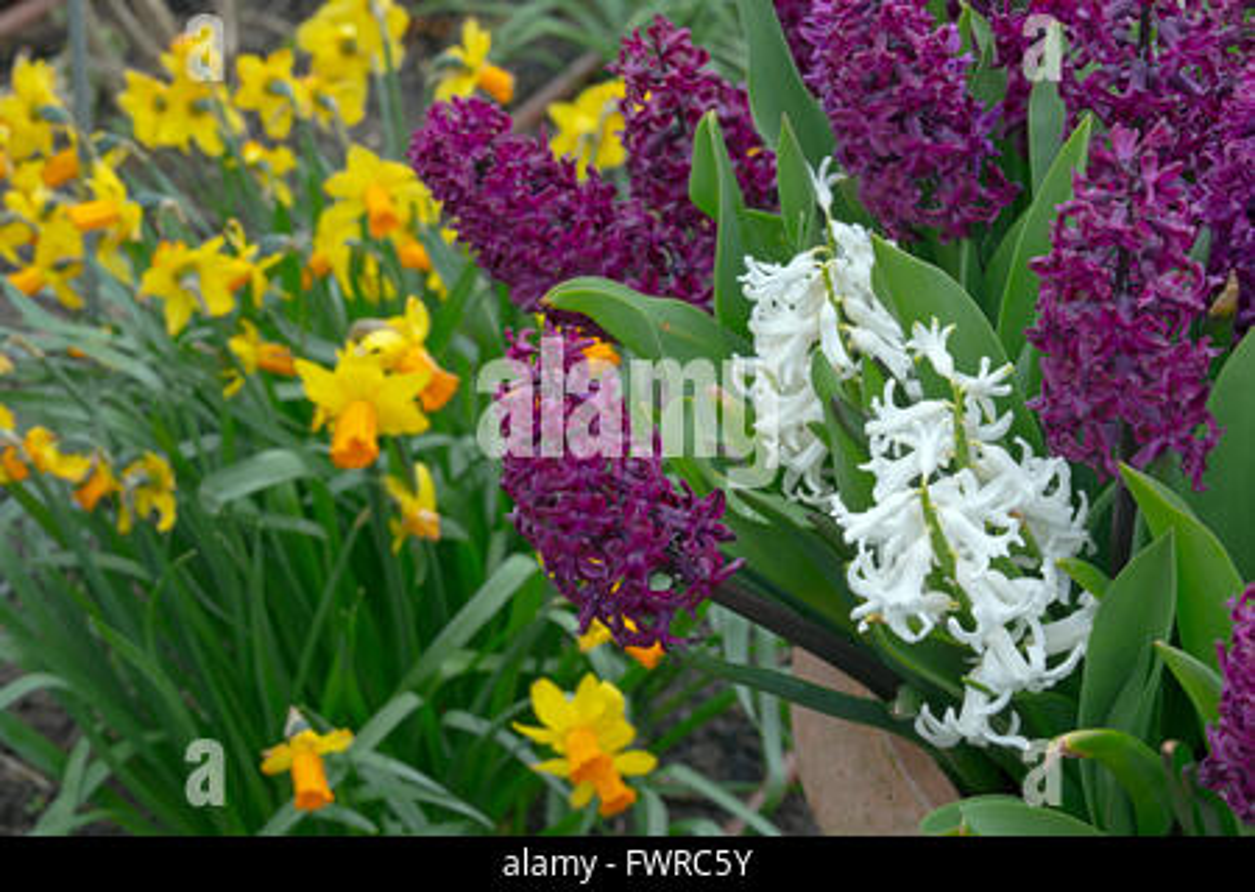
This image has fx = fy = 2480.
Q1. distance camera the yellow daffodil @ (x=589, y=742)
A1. around 47.8 inches

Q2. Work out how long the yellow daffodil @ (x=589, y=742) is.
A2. around 3.0 inches

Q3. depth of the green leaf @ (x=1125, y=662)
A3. around 31.6 inches

